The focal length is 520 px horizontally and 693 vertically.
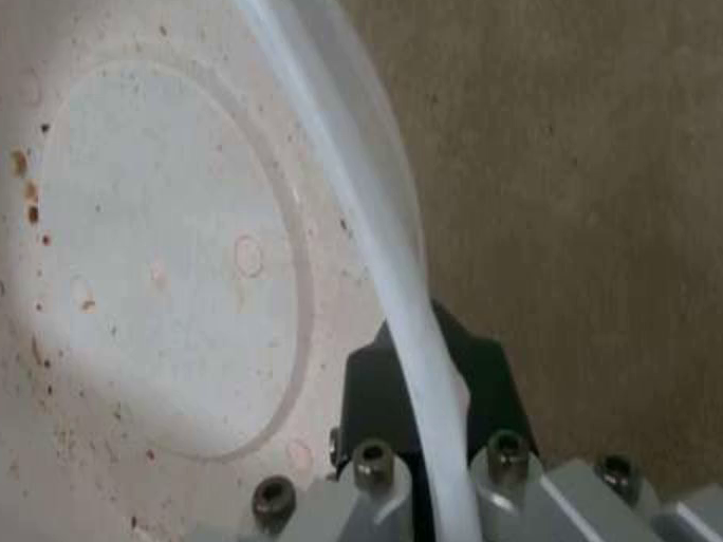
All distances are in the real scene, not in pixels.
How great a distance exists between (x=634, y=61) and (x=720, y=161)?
139 mm

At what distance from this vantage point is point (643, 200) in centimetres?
66.0

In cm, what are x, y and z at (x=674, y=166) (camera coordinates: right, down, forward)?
(39.8, -9.9, 64.3)

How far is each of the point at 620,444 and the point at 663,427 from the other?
5.6 cm

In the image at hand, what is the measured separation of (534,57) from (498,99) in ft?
0.20

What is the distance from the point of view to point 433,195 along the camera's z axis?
2.523 feet

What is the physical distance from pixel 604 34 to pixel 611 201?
0.16 m

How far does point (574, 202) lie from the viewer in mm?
692

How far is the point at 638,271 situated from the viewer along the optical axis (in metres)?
0.67

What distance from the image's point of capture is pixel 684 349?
0.66 meters

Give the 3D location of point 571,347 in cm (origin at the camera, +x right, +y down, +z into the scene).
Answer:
(29.4, 8.0, 71.2)

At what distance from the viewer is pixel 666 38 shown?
0.63m

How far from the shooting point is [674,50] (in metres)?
0.63

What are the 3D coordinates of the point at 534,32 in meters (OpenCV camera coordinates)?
(0.234, -0.242, 0.695)

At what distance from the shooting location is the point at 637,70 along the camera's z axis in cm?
64.9

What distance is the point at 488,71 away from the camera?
2.370ft

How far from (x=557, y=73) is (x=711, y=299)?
29.4 centimetres

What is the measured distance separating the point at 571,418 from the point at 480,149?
0.32 metres
